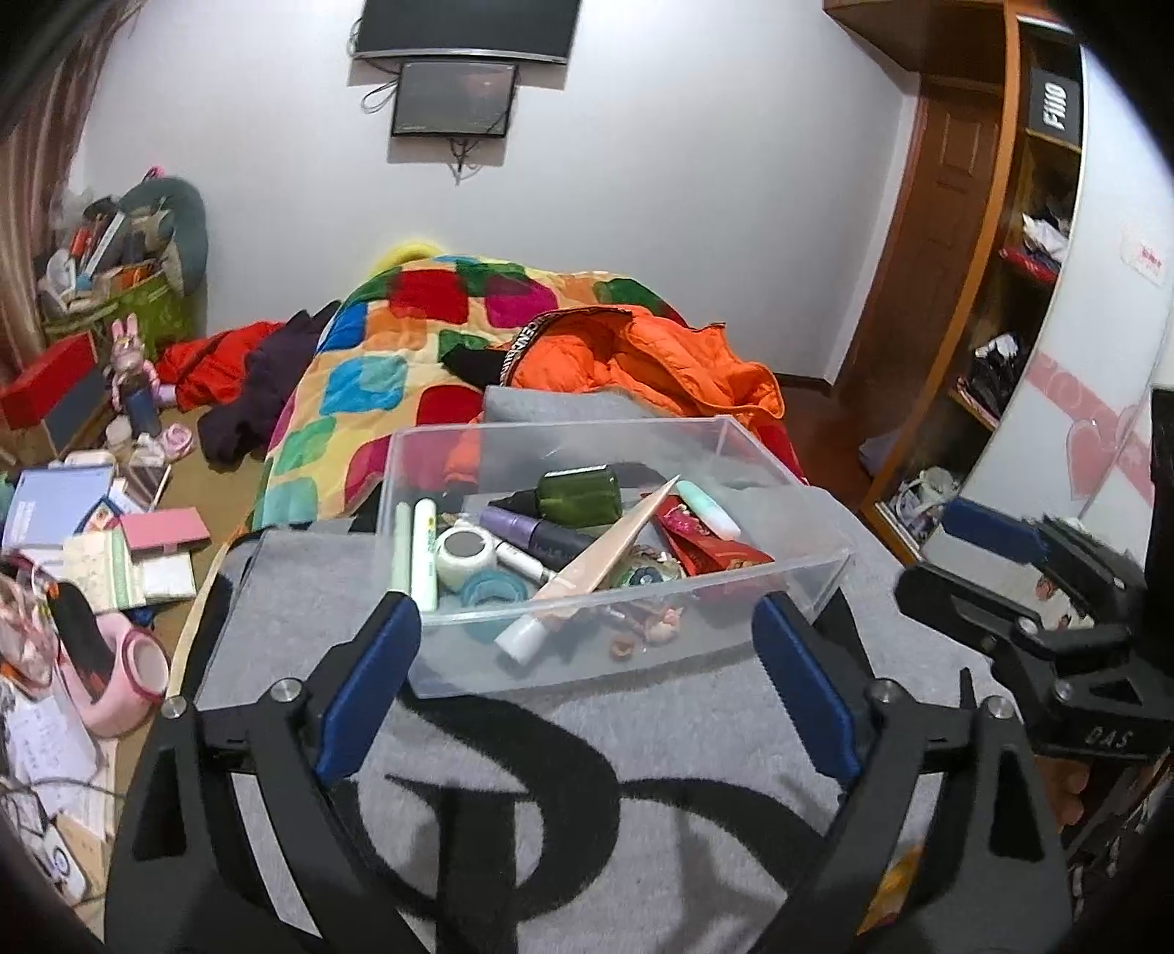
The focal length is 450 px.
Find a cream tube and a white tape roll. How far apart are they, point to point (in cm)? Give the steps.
Cream tube: pixel (523, 637), depth ≈ 18.3 cm
White tape roll: pixel (462, 548), depth ≈ 26.7 cm
Gap in the image plane ≈ 5.5 cm
Depth gap = 26.7 − 18.3 = 8.4 cm
Total distance = √(gap in the image plane² + depth gap²) = √(5.5² + 8.4²) = 10.0 cm
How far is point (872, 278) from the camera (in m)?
1.92
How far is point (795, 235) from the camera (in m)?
1.77
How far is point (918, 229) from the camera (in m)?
1.53
